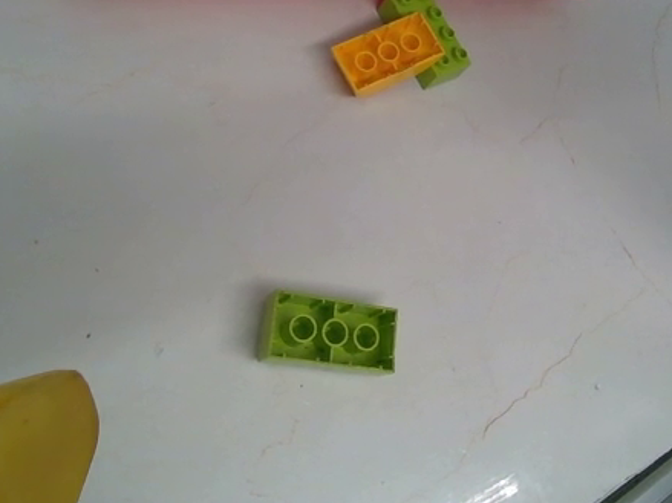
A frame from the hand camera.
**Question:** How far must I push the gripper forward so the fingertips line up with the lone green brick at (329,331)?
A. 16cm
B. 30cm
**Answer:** A.

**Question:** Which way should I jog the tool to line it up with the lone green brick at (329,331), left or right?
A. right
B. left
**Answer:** B.

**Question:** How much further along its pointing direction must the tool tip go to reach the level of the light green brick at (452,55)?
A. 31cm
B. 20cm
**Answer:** A.

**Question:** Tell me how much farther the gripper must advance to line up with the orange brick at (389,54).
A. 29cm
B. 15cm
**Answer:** A.

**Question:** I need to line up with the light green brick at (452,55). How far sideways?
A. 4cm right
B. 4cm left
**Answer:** A.

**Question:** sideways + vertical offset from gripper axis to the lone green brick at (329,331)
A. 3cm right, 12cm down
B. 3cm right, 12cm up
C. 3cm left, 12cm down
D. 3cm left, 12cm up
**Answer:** C.

